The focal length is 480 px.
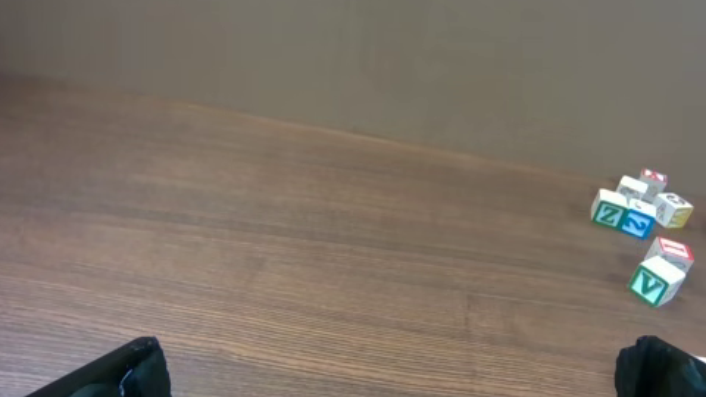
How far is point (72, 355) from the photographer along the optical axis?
29.6cm

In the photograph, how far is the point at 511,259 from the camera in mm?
432

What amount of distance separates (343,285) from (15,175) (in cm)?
31.1

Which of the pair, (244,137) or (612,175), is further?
(612,175)

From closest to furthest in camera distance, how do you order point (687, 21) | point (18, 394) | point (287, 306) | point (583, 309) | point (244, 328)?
point (18, 394) → point (244, 328) → point (287, 306) → point (583, 309) → point (687, 21)

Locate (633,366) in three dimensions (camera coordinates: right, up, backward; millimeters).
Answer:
(56, -34, -90)

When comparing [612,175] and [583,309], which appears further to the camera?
[612,175]

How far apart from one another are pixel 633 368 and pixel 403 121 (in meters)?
0.545

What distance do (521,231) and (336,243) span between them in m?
0.194

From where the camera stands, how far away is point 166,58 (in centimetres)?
61.7

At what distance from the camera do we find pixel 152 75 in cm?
63.2

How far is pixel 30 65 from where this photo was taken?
0.645 metres

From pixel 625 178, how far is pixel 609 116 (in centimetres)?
8.4

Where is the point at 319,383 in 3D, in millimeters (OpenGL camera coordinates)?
(-19, -113, -296)

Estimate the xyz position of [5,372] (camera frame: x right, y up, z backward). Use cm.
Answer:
(-19.0, -9.6, -28.2)

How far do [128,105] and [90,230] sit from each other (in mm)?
262

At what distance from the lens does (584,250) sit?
45.9 centimetres

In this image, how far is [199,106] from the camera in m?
0.636

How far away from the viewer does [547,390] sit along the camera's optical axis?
12.15 inches

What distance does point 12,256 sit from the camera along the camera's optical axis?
361 millimetres

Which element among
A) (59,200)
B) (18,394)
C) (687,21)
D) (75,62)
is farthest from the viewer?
(75,62)

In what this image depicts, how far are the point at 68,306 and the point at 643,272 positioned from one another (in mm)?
448
